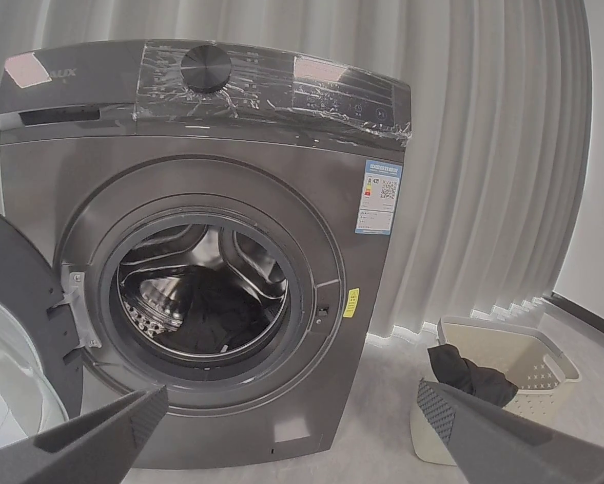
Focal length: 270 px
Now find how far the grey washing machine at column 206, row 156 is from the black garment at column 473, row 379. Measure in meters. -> About 0.617 m apart.
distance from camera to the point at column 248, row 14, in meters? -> Close to 0.625 m.
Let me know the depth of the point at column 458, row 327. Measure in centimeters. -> About 68.7 cm.
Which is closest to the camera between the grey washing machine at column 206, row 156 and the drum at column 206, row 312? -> Should be the grey washing machine.
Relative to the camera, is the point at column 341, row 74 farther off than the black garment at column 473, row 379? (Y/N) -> N
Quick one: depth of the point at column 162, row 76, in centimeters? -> Somewhere near 25.8 cm.
